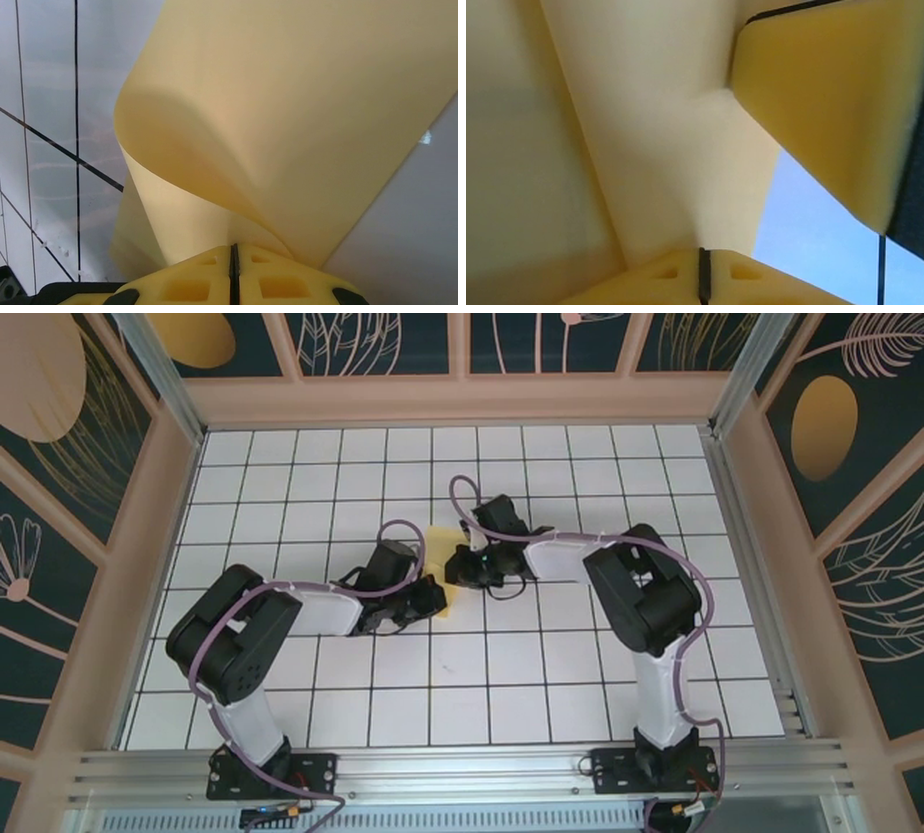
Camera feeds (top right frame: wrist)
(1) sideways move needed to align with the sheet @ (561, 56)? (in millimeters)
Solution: left by 24 mm
